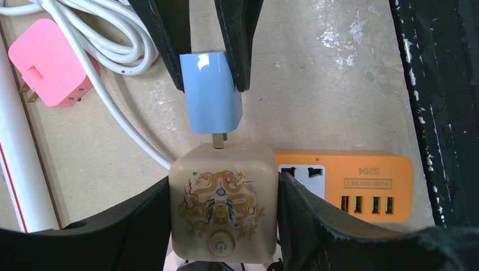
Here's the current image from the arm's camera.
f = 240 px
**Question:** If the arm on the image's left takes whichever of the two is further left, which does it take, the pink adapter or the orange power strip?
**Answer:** the pink adapter

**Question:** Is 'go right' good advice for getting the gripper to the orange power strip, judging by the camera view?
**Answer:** yes

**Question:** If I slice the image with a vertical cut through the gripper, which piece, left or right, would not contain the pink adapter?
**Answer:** right

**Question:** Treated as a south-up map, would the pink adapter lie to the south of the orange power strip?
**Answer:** yes

